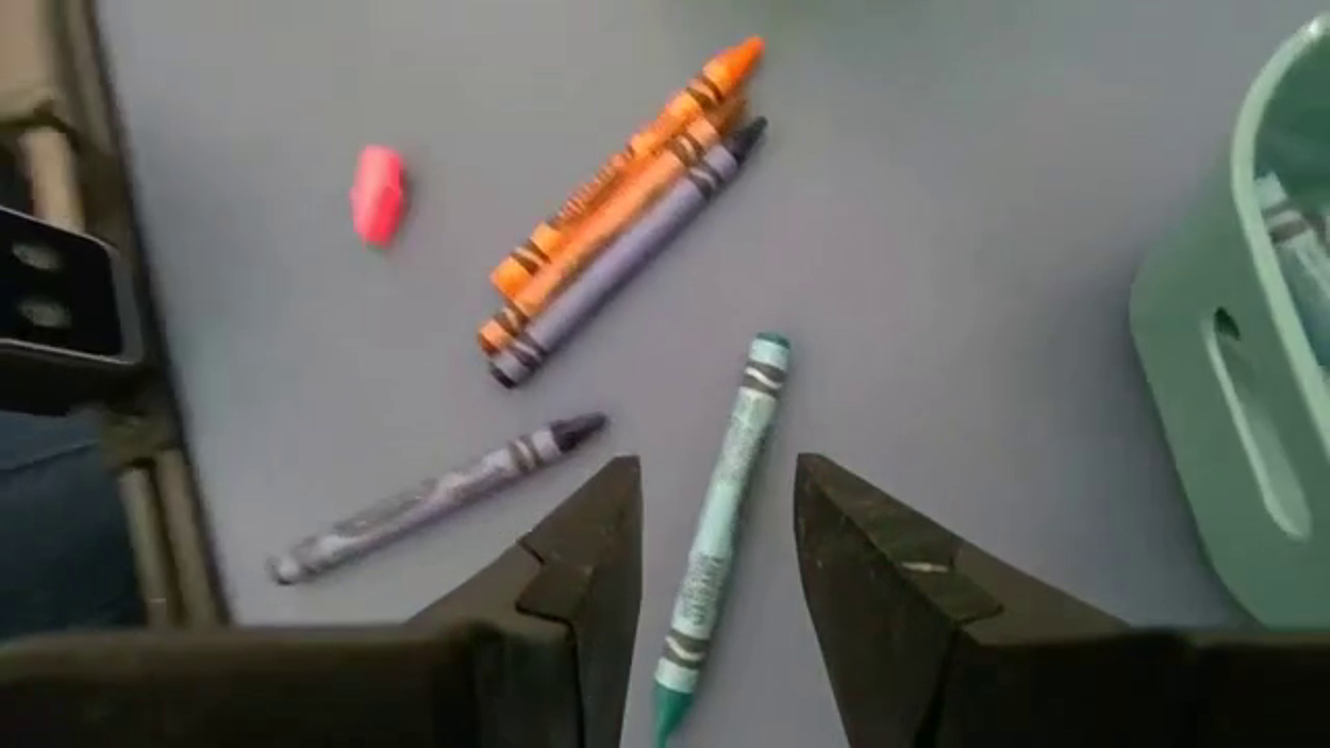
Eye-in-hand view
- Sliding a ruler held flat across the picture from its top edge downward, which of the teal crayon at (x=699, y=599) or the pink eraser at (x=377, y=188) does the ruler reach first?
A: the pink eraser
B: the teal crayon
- A
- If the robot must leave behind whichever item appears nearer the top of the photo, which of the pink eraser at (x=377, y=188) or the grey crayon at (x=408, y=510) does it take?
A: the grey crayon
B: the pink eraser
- A
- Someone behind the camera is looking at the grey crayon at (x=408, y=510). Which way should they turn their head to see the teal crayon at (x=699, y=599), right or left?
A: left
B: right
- B
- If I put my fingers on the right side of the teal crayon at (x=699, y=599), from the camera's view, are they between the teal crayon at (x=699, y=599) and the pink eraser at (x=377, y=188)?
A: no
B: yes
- A
